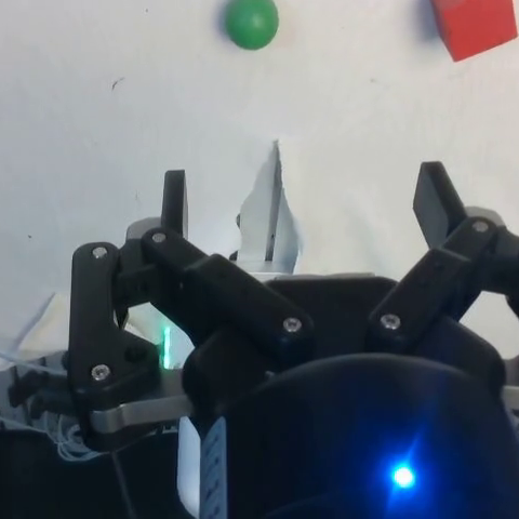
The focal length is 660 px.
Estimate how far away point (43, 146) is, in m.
0.63
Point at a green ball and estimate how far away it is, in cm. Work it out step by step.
Location: (251, 22)
Opposite edges: (222, 25), (278, 25)
Size in pixels = 278 - 222 = 56 px
Physical size ≈ 4.5 cm
Distance from the camera = focal length · physical size / size in pixels = 660 · 4.5 / 56 = 53.0 cm
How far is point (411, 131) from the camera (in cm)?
62.0
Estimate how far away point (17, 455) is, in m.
1.02
